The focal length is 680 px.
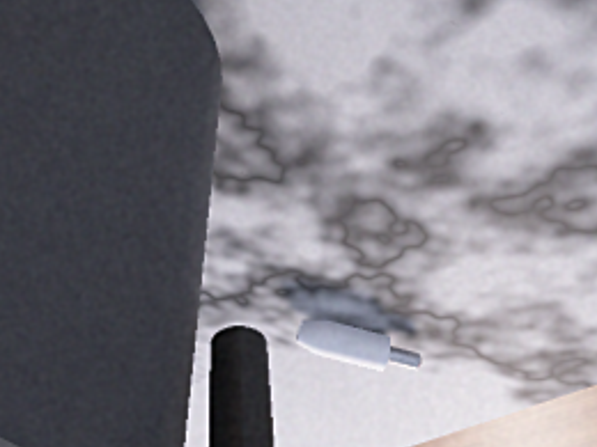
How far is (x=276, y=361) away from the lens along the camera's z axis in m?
0.25

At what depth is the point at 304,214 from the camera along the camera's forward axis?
0.18 m

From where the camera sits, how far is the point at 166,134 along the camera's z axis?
4.26 inches

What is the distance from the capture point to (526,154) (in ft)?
0.52

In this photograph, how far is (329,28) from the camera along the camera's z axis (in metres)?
0.14
